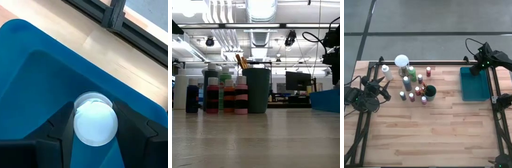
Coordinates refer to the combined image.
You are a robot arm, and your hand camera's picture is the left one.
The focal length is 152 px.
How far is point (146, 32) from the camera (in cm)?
19.2
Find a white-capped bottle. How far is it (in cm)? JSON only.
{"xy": [94, 122], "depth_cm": 9.1}
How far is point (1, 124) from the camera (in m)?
0.206
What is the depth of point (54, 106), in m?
0.206
